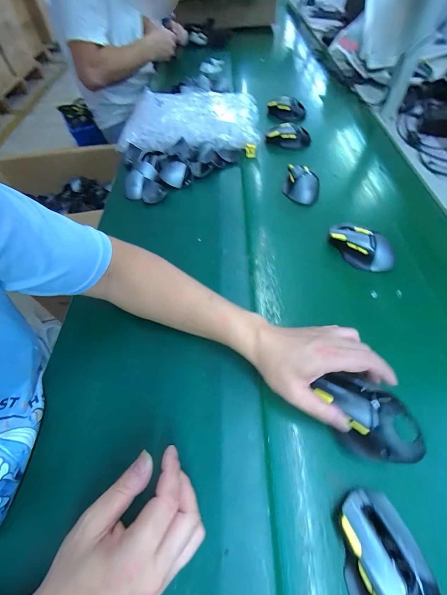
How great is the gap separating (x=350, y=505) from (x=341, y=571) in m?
0.056

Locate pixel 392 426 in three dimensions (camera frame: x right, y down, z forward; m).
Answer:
(0.170, 0.130, 0.264)

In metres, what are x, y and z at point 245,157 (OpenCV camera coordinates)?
(0.056, -0.345, 0.650)

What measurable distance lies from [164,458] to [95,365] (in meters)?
0.206

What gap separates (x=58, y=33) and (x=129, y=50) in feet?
0.814

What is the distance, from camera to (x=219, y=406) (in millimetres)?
333

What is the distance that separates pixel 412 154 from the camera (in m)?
0.625

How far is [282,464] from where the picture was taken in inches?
11.80

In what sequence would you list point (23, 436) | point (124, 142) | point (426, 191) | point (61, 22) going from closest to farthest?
point (23, 436) → point (426, 191) → point (124, 142) → point (61, 22)

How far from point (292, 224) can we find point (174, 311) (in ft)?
1.043

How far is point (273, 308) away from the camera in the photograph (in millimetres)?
421

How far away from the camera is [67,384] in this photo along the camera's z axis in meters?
0.372

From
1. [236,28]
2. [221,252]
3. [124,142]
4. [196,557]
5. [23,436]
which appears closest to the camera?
[196,557]

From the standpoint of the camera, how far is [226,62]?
1.006m

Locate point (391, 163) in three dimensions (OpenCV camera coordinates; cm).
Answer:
(39.4, -31.4, 61.8)

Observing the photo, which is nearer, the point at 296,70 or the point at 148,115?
the point at 148,115

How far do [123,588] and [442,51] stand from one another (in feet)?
4.246

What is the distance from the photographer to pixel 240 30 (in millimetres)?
1327

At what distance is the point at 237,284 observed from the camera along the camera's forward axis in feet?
1.463

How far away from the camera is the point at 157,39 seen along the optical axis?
930 mm

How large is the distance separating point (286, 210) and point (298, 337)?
34.2 cm

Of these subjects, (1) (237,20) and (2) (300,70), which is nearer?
(2) (300,70)
